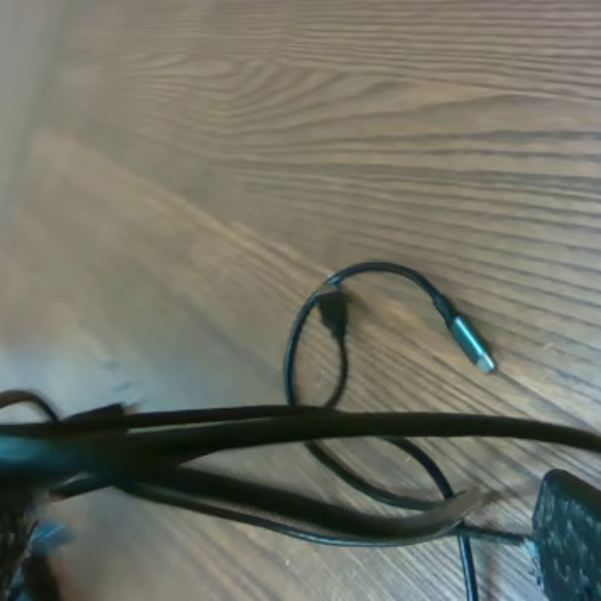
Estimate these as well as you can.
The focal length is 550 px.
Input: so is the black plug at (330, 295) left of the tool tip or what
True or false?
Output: False.
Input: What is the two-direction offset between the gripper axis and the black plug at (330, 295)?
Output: Right: 2.3 cm and down: 6.6 cm.
